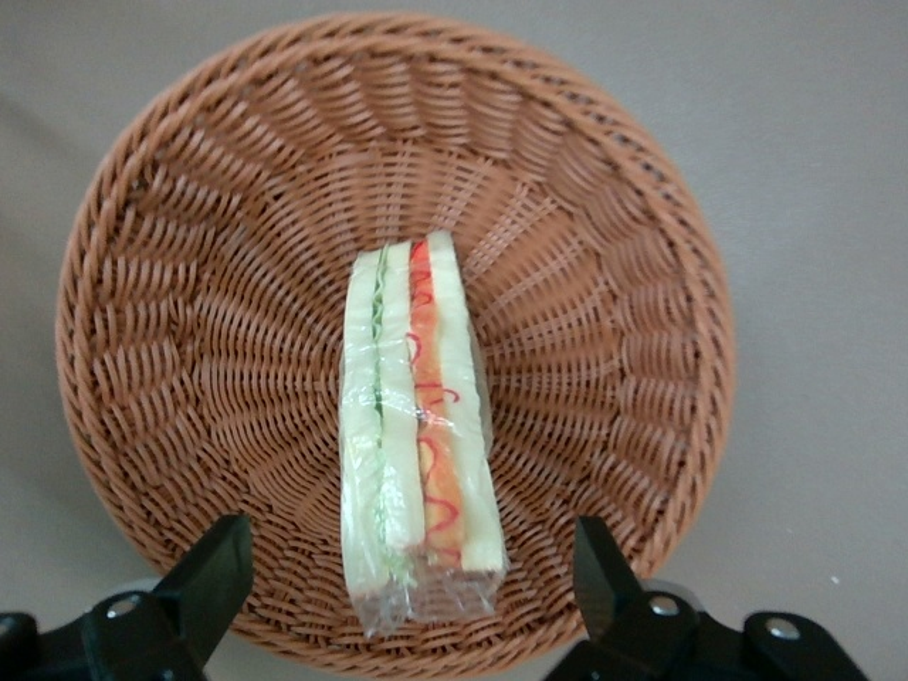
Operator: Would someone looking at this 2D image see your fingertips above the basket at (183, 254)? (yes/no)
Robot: no
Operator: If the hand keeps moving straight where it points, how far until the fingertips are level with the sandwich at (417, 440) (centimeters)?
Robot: 2.6 centimeters
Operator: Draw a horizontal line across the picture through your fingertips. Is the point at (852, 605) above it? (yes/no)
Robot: no
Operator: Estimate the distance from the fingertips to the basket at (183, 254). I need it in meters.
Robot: 0.185 meters
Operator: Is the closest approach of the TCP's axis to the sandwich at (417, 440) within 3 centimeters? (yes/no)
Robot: yes
